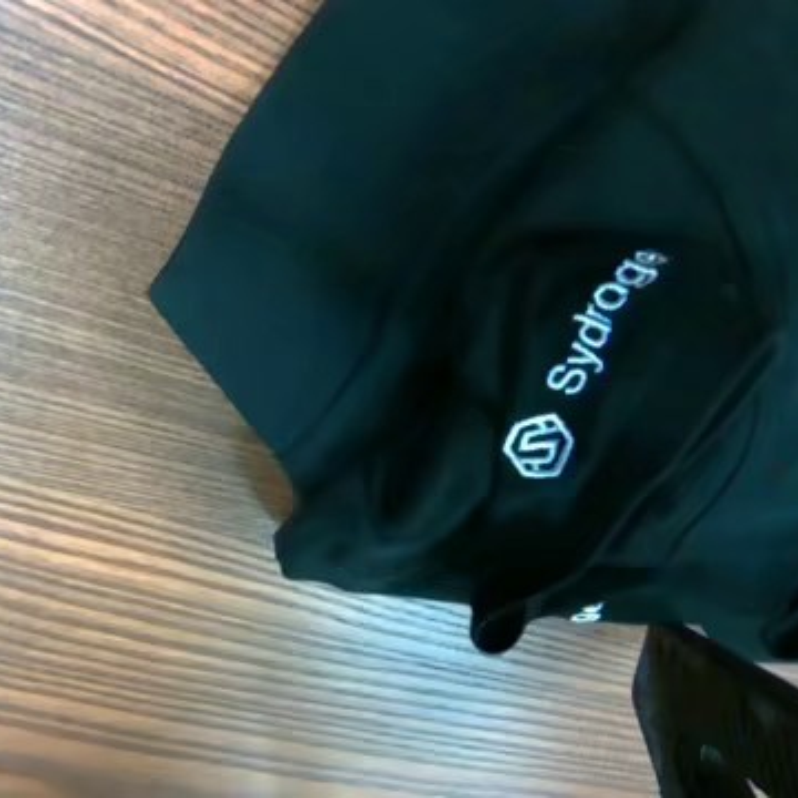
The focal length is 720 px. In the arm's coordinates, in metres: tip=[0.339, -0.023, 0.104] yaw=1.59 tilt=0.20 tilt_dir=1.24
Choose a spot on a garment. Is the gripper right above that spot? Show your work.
Garment: pixel (570, 295)
Where the gripper would land: (213, 331)
Gap right in the image ≈ 0.083 m
Gap up in the image ≈ 0.014 m
Image right, in the arm's axes = (cos(yaw), sin(yaw)) = (cos(1.59), sin(1.59)) = (-0.019, 1.000)
Image up, in the arm's axes = (-sin(yaw), cos(yaw)) = (-1.000, -0.019)
Move = gap right × image right + gap up × image up = 0.083 × (-0.019, 1.000) + 0.014 × (-1.000, -0.019) = (-0.016, 0.083) m
Goal = tip + move = (0.339, -0.023) + (-0.016, 0.083) = (0.323, 0.060) m
Length of the move = √((-0.016)² + 0.083²) = 0.085 m
Lined up (within 0.02 m)? 0.085 ≥ 0.02, so no
